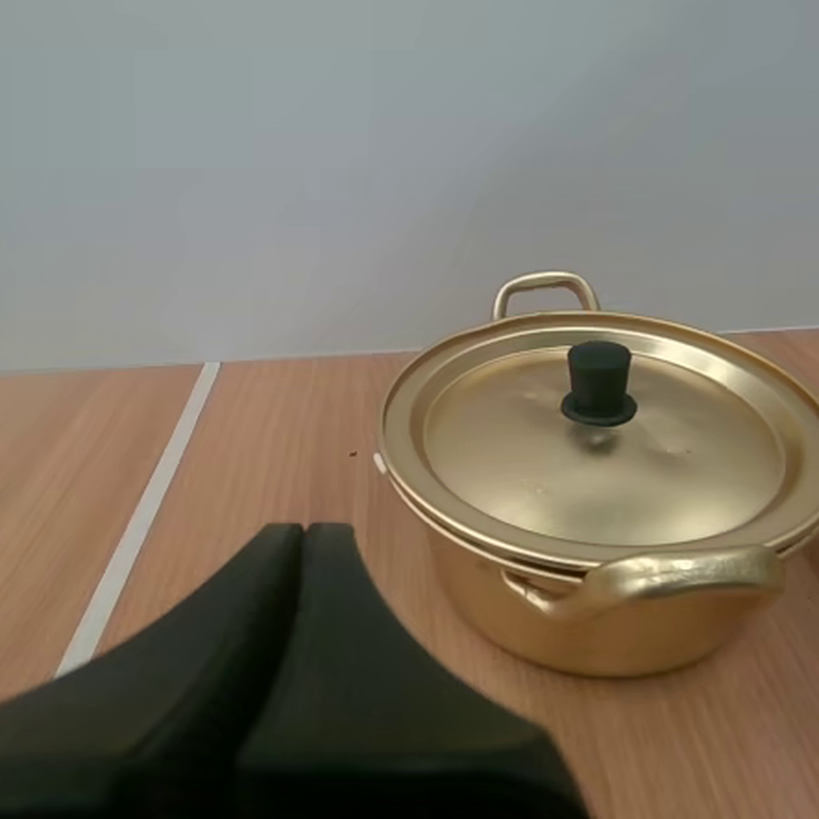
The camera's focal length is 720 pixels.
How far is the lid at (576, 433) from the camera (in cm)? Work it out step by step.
Real size: about 16.9 cm
Endpoints: (412, 363), (811, 534)
Size in pixels = sqrt((811 - 412)^2 + (534 - 363)^2) = 434 px
Distance from the camera = focal length * real size / size in pixels = 720 * 16.9 / 434 = 28.0 cm
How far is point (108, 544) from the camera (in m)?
0.347
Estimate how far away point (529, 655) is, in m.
0.262
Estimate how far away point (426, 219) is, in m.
0.447
